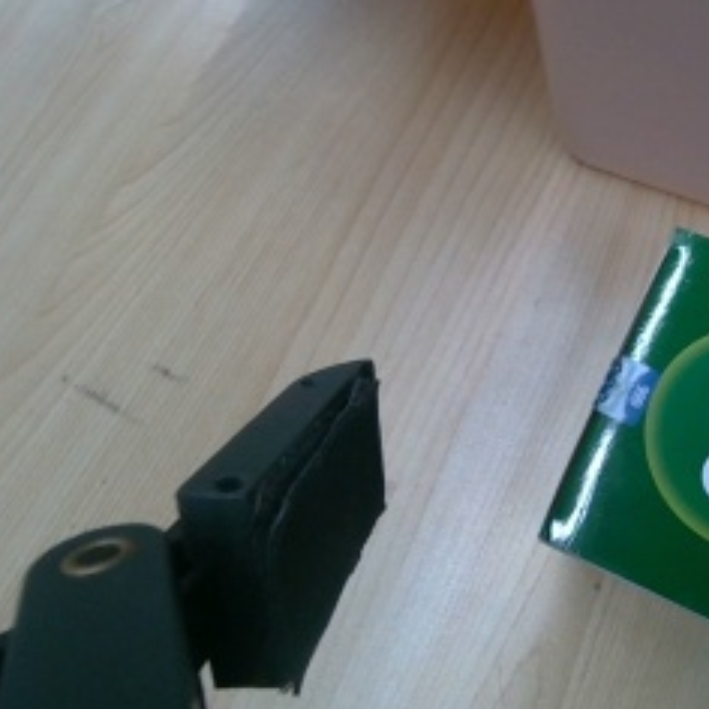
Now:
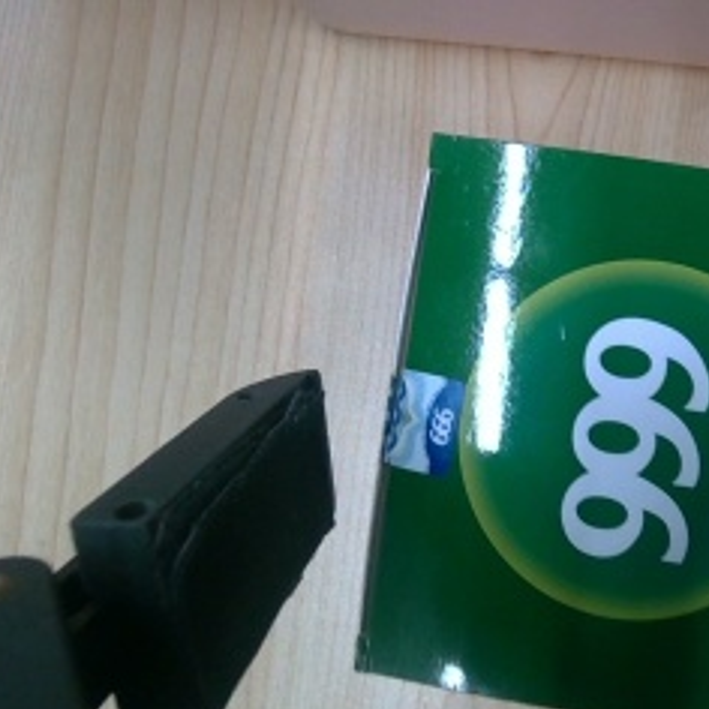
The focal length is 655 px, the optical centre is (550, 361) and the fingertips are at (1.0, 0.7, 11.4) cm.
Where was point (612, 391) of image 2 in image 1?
out of view
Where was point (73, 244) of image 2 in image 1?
[354, 251]
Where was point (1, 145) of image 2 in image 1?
[331, 177]
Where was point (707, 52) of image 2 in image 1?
out of view
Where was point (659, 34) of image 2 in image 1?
out of view
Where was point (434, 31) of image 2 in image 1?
[648, 176]
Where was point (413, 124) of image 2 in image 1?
[614, 233]
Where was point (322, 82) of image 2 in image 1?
[559, 191]
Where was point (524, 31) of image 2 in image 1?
out of view
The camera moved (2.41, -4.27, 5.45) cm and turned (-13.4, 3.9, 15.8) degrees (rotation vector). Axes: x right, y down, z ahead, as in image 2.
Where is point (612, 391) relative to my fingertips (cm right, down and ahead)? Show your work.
In image 1: out of view, so can't triangulate
Depth ≈ 10.0 cm
Right of the camera = (x − centre x) × depth / focal length = (612 − 550) × 10.0 / 655 = 0.9 cm
Down from the camera = (y − centre y) × depth / focal length = (391 − 361) × 10.0 / 655 = 0.5 cm
From the fingertips = (right, down, depth) − fingertips = (0.9, 0.5, 10.0) − (1.0, 0.7, 11.4) = (-0.1, -0.2, -1.4) cm
Is that point where the fingertips would close? yes
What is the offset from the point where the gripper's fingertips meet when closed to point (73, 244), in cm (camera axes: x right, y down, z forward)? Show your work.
In image 1: (354, 251)
Lens distortion: small
With the camera's turn undone = (354, 251) rotated by (13.4, -3.9, -15.8) degrees = (244, 152)
Parallax in x = 244 − 73 = 171 px
Pixels from centre = 244 − 550 = -306 px
Depth = (focal length × move right − pixels from centre × move ahead) / parallax = (655 × 2.41 − (-306) × 5.45) / 171 = (1578.55 − (-1667.7)) / 171 = 3246.25 / 171 = 19.0 cm
Right of the camera ≈ -14.0 cm
Down from the camera ≈ -3.4 cm
From the fingertips = (right, down, depth) − fingertips = (-14.0, -3.4, 19.0) − (1.0, 0.7, 11.4) = (-15.0, -4.1, 7.6) cm
Is that point where the fingertips would close? no
